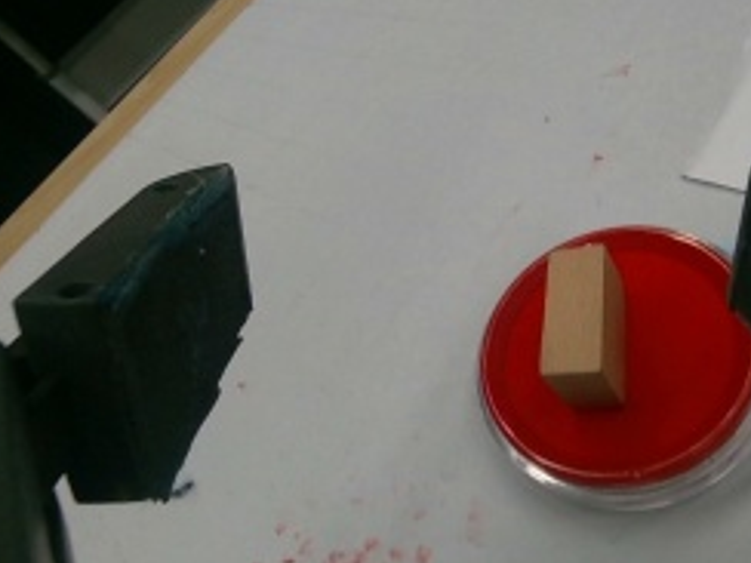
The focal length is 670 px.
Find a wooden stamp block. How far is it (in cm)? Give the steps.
Pixel: (580, 327)
Opposite edges: (581, 247), (581, 407)
Apparent size = 407 - 247 = 160 px
Actual size: about 4.0 cm
Distance from the camera = focal length * actual size / apparent size = 670 * 4.0 / 160 = 16.8 cm
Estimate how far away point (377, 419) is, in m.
0.215
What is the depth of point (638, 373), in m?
0.171
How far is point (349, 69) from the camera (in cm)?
34.5
